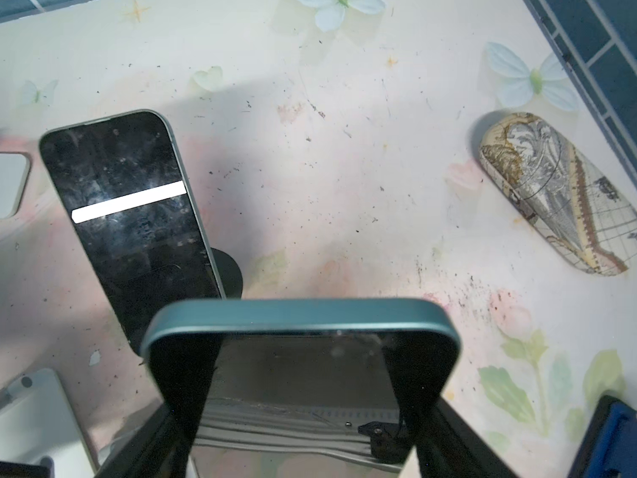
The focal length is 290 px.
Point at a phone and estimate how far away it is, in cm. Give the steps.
Pixel: (111, 160)
Edges: (83, 247), (191, 195)
Apparent size = √((191 - 83)² + (247 - 195)²) = 120 px
True size ≈ 7.2 cm
Depth = focal length · true size / apparent size = 290 · 7.2 / 120 = 17.4 cm
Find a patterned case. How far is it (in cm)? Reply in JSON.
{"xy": [555, 186], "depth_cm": 25.3}
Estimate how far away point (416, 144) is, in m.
0.30
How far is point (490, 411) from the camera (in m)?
0.24
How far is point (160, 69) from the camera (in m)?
0.34
